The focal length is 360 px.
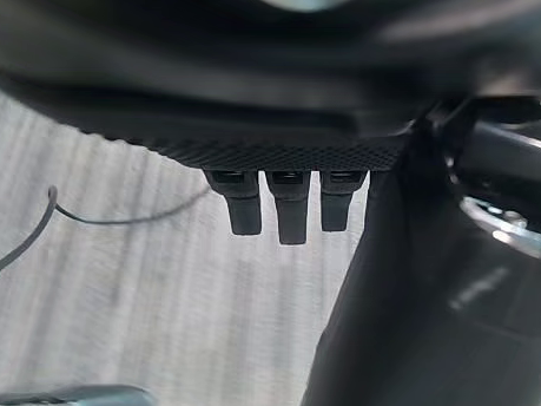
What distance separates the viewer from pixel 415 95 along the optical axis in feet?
0.180

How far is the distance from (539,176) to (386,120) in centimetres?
2.7

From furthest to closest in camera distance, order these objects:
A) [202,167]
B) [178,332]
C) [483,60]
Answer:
[178,332]
[202,167]
[483,60]

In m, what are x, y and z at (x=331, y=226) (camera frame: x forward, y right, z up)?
(0.142, 0.025, -0.009)

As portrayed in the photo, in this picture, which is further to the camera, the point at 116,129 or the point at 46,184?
the point at 46,184

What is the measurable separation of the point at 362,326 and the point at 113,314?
2.036 ft

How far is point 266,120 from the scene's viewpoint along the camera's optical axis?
2.49 inches

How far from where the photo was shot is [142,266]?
2.103ft

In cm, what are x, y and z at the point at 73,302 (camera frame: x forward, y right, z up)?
(62.0, -30.4, -15.7)

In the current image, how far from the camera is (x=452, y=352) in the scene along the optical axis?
61 millimetres

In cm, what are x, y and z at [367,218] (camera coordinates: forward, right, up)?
(7.9, 2.2, -0.4)

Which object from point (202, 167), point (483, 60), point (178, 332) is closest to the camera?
point (483, 60)

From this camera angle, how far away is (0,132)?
71.5cm

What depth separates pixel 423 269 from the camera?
6.2cm

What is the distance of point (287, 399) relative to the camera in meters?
0.602

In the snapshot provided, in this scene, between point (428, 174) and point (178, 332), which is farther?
point (178, 332)

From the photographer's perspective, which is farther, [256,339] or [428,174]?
[256,339]

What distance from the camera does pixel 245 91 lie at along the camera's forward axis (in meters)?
0.059

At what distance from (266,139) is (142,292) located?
617 mm

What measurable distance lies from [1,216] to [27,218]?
0.125ft

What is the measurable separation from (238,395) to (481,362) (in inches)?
24.08

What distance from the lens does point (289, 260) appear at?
2.186 ft

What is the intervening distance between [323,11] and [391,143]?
0.034 meters
